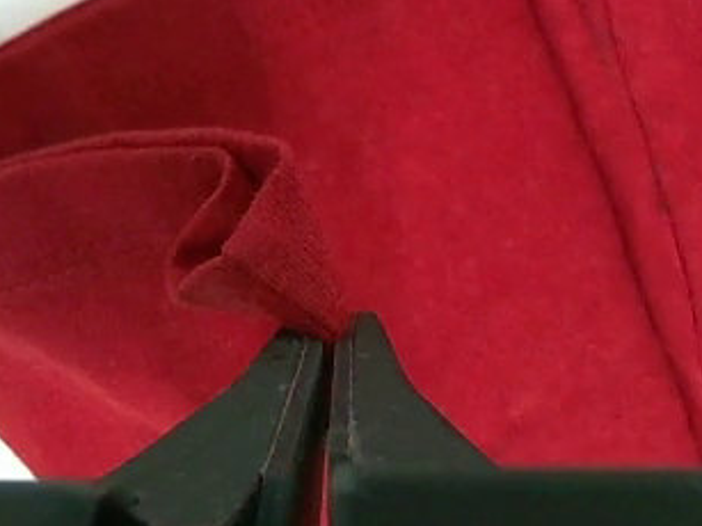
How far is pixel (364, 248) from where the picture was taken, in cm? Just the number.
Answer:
20.0
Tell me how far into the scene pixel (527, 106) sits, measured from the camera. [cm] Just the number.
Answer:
19.1
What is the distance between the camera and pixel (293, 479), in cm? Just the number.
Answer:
8.2
